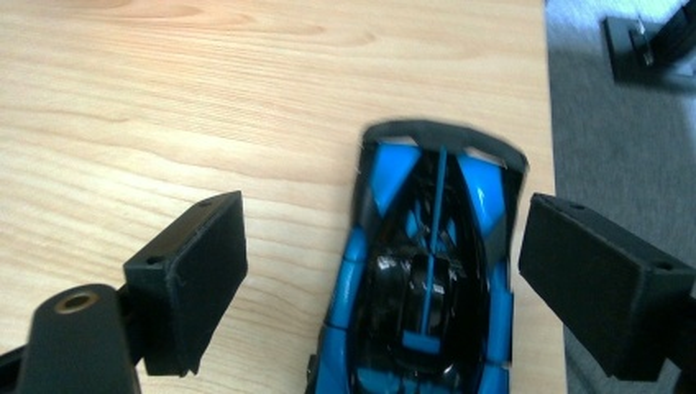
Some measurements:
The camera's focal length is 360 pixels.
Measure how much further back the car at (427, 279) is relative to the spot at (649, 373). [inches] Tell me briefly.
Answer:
1.9 inches behind.
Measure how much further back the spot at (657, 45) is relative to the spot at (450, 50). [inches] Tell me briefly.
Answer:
32.4 inches behind.
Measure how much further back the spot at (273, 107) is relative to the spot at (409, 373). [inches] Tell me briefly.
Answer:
3.3 inches behind.
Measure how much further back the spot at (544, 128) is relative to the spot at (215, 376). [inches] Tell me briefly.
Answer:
2.2 inches behind.
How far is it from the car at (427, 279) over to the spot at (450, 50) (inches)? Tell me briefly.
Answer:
About 6.3 inches, straight-line.
